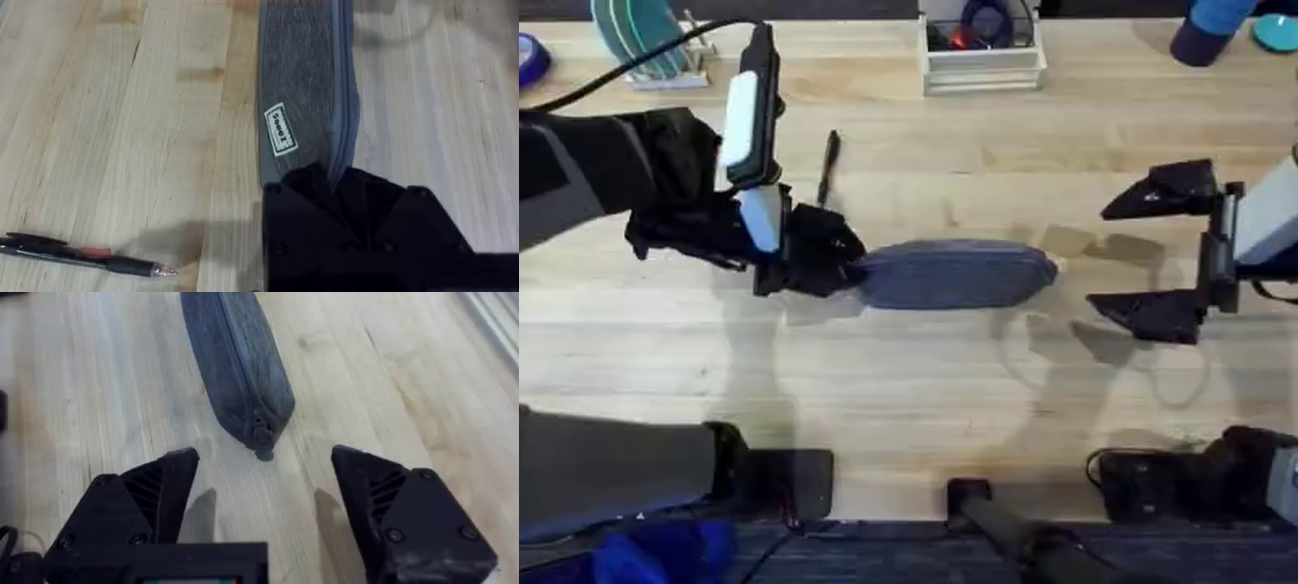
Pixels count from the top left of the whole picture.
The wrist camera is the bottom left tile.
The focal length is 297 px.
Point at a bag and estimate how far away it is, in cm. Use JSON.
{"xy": [234, 358], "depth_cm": 23.7}
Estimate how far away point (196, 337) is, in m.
0.303
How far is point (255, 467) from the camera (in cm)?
29.7
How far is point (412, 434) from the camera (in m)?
0.319
